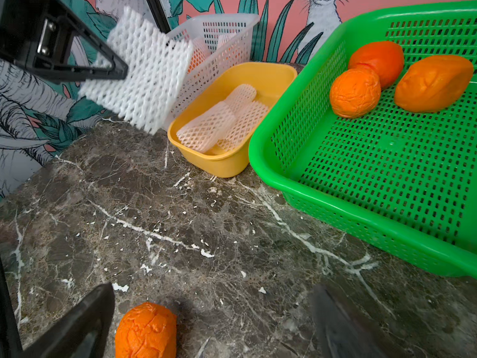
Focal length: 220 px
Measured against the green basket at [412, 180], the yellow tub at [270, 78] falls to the left in the image.
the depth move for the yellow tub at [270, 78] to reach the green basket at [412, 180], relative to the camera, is closer
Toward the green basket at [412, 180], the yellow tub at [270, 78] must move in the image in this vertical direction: down.
